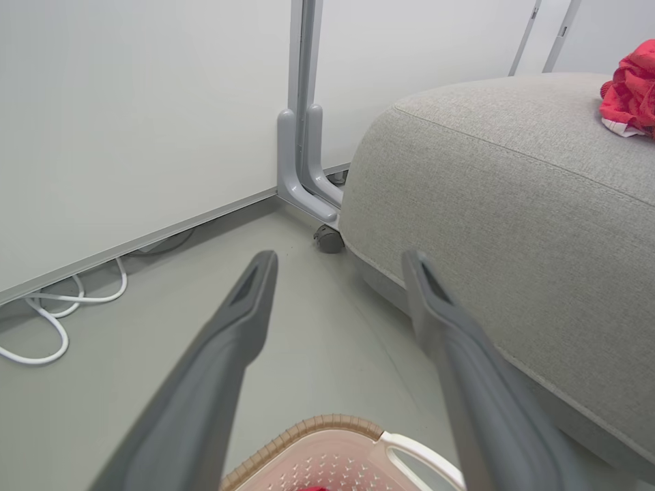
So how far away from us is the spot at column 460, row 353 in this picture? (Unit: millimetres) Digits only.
60
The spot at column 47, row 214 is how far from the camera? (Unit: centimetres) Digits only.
44.5
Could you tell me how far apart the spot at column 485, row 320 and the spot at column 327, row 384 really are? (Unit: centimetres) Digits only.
23.3
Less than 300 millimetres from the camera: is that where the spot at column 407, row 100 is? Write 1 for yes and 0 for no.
0
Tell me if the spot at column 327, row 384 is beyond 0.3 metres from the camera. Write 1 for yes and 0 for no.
1
